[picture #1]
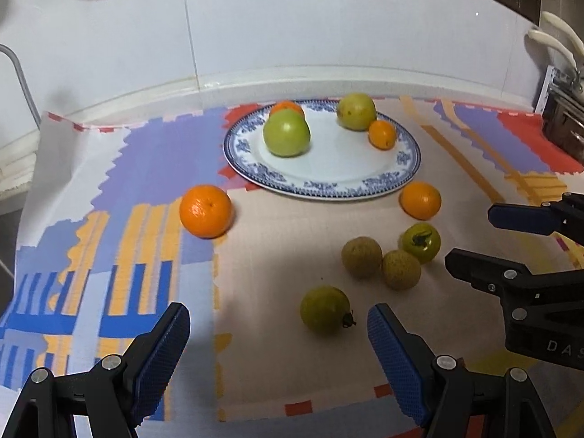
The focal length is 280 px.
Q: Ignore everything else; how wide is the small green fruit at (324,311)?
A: ~1.1 inches
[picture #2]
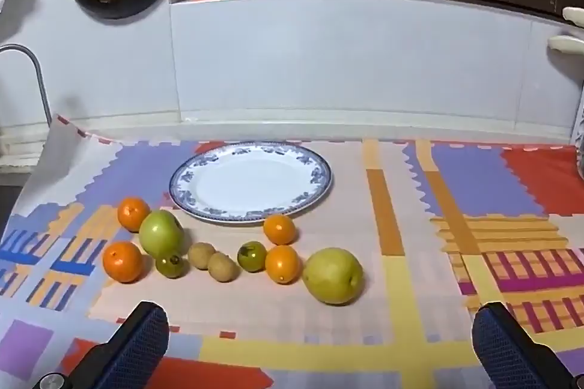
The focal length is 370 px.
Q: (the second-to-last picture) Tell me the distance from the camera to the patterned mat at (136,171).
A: ~11.3 inches
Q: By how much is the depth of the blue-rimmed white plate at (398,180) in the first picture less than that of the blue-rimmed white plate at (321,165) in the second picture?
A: 11.0 inches
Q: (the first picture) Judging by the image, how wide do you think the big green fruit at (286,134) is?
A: ~1.8 inches
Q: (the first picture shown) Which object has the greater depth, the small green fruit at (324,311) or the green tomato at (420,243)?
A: The green tomato
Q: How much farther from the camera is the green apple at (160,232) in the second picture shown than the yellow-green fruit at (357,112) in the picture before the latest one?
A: 1.7 inches
